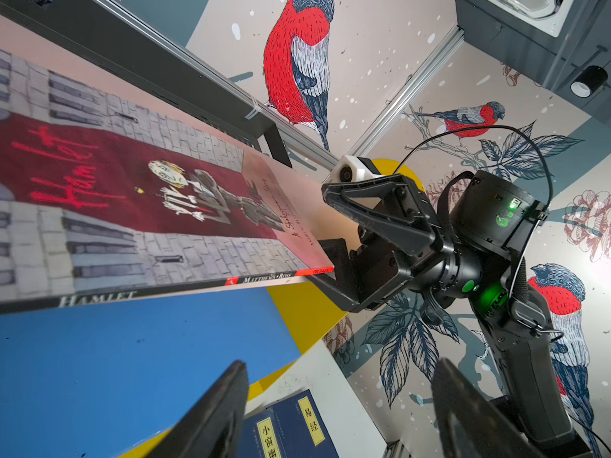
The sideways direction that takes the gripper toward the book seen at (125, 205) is left.
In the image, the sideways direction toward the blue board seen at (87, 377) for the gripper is left.
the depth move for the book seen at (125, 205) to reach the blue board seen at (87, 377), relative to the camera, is farther
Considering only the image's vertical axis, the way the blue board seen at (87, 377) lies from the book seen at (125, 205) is down.
